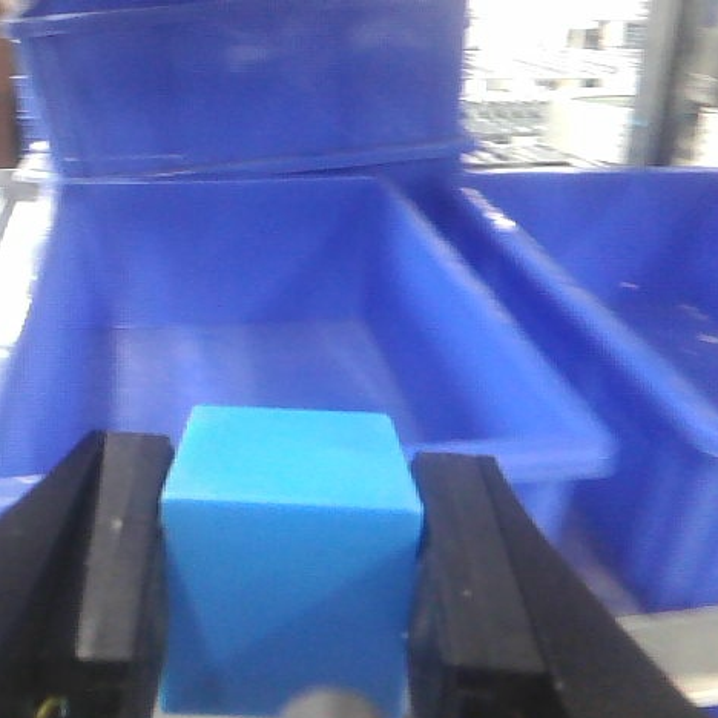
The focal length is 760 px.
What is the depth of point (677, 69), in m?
1.201
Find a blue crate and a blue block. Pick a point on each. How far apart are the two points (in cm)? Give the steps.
Blue crate: pixel (215, 85), depth: about 76.9 cm
Blue block: pixel (293, 507), depth: about 10.0 cm
Offset across the image: about 28.2 cm
Depth offset = 76.9 - 10.0 = 66.9 cm
Distance = sqrt(offset across the image^2 + depth offset^2) = sqrt(28.2^2 + 66.9^2) = 72.6 cm
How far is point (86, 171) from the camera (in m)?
0.784
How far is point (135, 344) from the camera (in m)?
0.819
